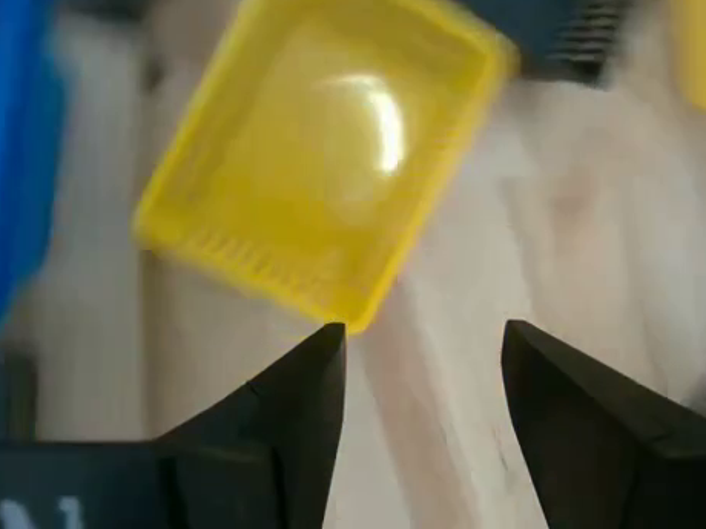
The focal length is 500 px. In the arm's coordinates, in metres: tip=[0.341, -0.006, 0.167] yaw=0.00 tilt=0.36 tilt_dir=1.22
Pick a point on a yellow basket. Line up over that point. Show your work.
Yellow basket: pixel (358, 74)
Spot straight below the gripper: (361, 292)
Error right in the picture ≈ 0.002 m
Error up in the picture ≈ 0.118 m
Picture right, in the arm's axes = (cos(yaw), sin(yaw)) = (cos(0.00), sin(0.00)) = (1.000, 0.000)
Picture up, in the arm's axes = (-sin(yaw), cos(yaw)) = (0.000, 1.000)
Move = error right * picture right + error up * picture up = 0.002 * (1.000, 0.000) + 0.118 * (0.000, 1.000) = (0.002, 0.118) m
Goal = tip + move = (0.341, -0.006) + (0.002, 0.118) = (0.343, 0.112) m
Length of the move = sqrt(0.002^2 + 0.118^2) = 0.118 m
Lined up before the move (within 0.02 m)? 0.118 >= 0.02, so no
